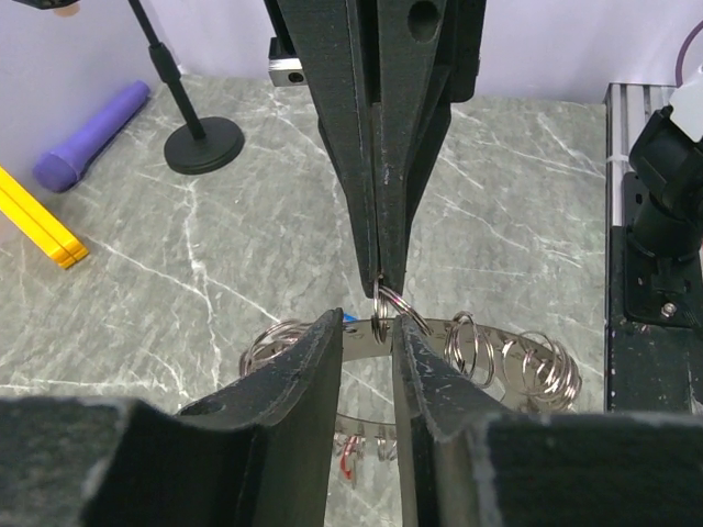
[request] Which is closer to the camera if you compare pixel (109, 382) and pixel (4, 199)?
a: pixel (4, 199)
b: pixel (109, 382)
[reply] b: pixel (109, 382)
[request] What's the length of the vector from pixel (466, 443) to pixel (4, 199)?
a: 17.9 inches
b: 12.3 inches
c: 25.8 inches
[reply] c: 25.8 inches
[request] Estimate depth: pixel (466, 443).
a: 1.3 inches
b: 0.8 inches
[reply] a: 1.3 inches
